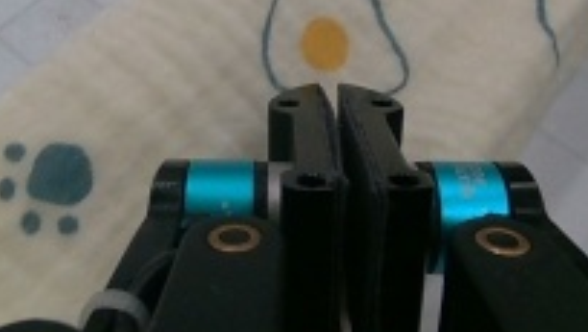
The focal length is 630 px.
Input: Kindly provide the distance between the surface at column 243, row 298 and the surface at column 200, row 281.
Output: Roughly 0.5 cm.
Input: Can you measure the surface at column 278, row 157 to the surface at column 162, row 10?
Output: Roughly 4.1 cm.
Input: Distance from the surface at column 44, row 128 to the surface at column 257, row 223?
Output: Roughly 3.8 cm.
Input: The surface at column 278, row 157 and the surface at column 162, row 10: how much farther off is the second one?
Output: Roughly 2.1 cm.
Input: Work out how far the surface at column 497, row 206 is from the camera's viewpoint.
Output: Roughly 7.8 cm.
